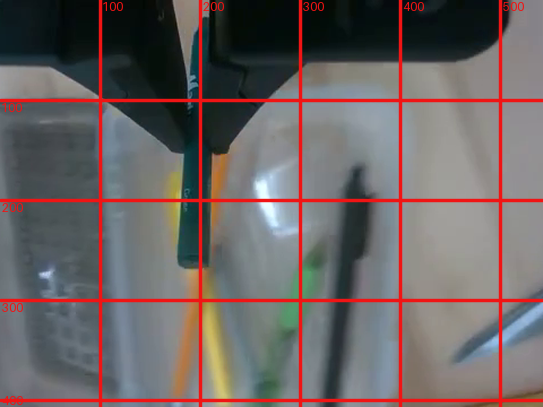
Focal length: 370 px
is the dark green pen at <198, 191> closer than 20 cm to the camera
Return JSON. {"answer": true}
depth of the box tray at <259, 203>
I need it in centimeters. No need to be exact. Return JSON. {"answer_cm": 19}
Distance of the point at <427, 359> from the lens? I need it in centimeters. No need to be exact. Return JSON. {"answer_cm": 18}
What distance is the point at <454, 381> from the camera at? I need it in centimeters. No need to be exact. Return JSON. {"answer_cm": 18}
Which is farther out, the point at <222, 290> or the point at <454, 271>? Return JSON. {"answer": "point at <222, 290>"}
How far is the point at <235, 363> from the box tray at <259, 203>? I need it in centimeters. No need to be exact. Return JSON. {"answer_cm": 9}
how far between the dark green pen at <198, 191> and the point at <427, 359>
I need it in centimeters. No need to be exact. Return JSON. {"answer_cm": 15}
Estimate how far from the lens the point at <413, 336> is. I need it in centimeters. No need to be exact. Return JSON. {"answer_cm": 18}
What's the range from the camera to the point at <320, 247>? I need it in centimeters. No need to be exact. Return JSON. {"answer_cm": 18}
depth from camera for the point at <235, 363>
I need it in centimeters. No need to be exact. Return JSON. {"answer_cm": 21}
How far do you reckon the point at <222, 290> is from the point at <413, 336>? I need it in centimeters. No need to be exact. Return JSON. {"answer_cm": 10}
